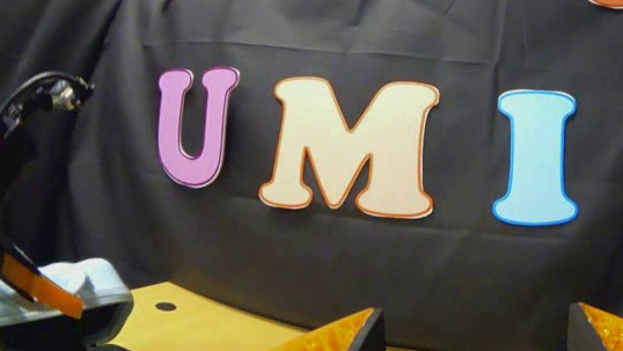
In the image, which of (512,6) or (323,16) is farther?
(323,16)

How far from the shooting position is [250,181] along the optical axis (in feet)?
2.684

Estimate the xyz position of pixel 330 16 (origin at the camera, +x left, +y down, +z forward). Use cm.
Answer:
(-1.7, -41.0, 80.3)

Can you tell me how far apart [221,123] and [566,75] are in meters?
0.762

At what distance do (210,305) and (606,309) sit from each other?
2.973 feet

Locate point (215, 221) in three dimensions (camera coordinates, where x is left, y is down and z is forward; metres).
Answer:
(0.232, 0.120, 0.850)

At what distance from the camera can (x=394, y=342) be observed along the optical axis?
0.709m

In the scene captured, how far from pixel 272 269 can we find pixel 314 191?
0.223 meters

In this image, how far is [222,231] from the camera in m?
0.846

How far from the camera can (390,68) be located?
739mm

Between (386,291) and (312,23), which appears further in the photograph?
(312,23)

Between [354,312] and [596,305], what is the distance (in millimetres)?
514

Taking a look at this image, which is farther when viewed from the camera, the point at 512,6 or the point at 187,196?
the point at 187,196

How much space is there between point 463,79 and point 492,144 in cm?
16.8

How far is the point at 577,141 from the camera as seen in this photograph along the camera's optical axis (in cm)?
58.7

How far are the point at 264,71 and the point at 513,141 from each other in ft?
1.879

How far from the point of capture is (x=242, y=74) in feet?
2.752

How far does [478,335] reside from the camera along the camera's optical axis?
2.110 ft

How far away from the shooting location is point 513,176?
632 millimetres

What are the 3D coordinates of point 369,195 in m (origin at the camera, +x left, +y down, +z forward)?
(-0.115, 0.044, 0.730)

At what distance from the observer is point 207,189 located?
85.1cm
